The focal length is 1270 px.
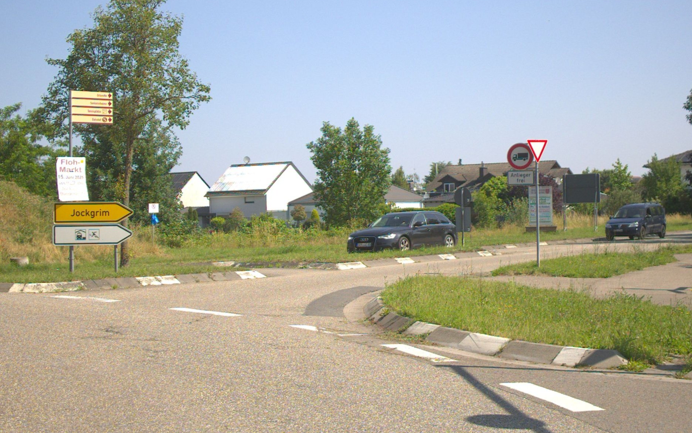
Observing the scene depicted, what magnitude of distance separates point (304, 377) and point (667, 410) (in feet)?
10.8

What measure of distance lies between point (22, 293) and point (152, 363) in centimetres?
1002

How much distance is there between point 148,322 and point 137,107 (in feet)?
32.5

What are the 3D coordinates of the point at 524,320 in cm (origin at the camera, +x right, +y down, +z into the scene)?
(199, 115, 1412)

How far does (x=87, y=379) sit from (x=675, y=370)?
5.44 metres

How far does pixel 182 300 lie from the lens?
64.0ft

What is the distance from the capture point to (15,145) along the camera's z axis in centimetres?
6335

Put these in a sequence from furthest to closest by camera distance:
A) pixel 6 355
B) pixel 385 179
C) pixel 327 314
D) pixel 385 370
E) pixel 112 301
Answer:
pixel 385 179
pixel 112 301
pixel 327 314
pixel 6 355
pixel 385 370

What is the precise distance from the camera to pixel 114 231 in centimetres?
2416

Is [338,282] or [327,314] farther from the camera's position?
[338,282]

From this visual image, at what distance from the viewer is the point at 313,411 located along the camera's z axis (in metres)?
9.22

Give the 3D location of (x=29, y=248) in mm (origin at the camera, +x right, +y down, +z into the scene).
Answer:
(-9575, 944, 38224)

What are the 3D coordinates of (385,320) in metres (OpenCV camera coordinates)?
(0.52, 1.36, 16.73)

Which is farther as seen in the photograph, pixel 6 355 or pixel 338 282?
pixel 338 282

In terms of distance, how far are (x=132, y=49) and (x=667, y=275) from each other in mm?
12777

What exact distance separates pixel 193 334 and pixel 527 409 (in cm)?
609

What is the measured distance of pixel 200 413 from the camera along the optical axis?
909cm

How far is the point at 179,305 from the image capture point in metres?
18.8

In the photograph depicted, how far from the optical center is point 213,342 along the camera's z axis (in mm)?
13889

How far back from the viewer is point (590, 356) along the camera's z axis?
1184 centimetres

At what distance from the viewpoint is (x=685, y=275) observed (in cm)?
2827

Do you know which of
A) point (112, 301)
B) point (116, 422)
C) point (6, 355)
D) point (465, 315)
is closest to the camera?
point (116, 422)

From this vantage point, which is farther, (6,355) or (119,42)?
(119,42)
